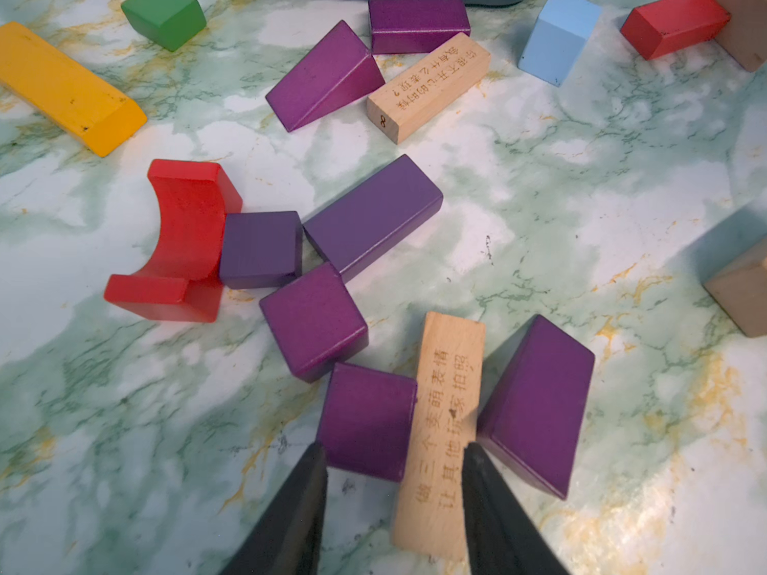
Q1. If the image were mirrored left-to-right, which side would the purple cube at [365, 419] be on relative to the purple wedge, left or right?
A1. right

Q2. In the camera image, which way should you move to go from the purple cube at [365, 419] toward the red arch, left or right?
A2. left

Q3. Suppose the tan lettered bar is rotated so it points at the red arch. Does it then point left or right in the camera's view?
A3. left

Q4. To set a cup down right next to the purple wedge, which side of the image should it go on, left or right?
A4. right

